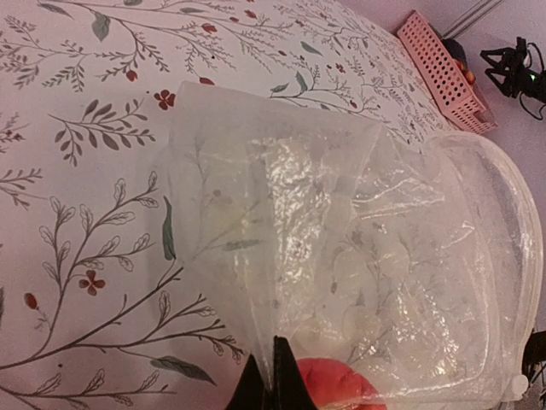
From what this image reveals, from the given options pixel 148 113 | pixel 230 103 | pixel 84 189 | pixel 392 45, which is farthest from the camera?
pixel 392 45

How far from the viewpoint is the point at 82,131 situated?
0.460 ft

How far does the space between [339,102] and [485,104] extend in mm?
557

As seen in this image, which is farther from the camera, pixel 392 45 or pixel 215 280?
pixel 392 45

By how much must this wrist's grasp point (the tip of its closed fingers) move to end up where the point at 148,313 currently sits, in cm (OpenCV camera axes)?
(-6.0, 0.3, 3.3)

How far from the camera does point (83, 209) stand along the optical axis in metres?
0.13

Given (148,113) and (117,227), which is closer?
(117,227)

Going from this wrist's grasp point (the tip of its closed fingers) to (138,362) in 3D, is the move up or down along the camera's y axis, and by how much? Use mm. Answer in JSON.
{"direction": "down", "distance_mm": 25}

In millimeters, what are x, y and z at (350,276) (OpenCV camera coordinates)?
(55, 52, 192)

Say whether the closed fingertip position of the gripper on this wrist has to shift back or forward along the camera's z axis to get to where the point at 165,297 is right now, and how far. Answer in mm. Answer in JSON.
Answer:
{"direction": "forward", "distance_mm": 41}

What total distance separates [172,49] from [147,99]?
0.197ft

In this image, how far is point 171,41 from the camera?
0.659ft

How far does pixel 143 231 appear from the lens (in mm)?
141

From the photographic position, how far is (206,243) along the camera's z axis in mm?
156

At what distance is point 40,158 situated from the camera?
0.400ft

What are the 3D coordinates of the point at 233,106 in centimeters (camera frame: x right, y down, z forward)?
(-2.7, -6.9, 20.5)

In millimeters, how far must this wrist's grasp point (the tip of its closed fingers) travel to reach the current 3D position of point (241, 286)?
60

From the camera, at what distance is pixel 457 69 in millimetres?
455

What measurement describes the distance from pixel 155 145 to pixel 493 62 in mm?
677

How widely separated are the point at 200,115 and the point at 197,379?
6.35 inches

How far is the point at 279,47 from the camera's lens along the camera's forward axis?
0.28 m

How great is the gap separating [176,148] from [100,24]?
0.424 ft

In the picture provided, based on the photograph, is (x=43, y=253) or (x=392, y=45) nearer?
(x=43, y=253)

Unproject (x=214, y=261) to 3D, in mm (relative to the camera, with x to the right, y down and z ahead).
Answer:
(-30, 33, 153)

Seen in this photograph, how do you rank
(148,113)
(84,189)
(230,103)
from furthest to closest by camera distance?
(230,103)
(148,113)
(84,189)

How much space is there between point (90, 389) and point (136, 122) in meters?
0.15

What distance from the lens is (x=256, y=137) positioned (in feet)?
0.66
